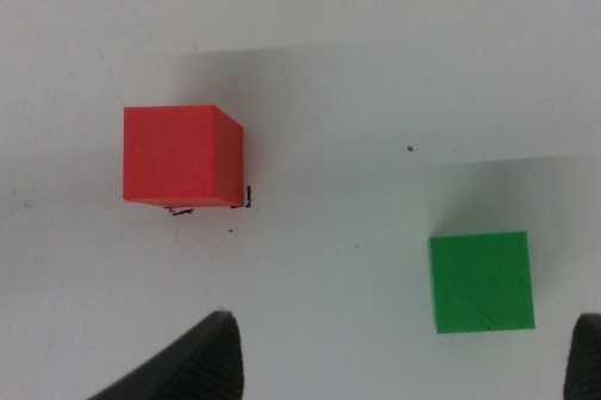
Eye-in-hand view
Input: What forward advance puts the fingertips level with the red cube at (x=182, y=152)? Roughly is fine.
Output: approx. 16 cm
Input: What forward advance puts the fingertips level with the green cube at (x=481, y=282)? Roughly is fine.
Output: approx. 14 cm
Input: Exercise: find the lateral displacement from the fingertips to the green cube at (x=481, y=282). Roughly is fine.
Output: 5 cm right
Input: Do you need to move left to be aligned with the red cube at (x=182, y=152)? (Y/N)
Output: Y
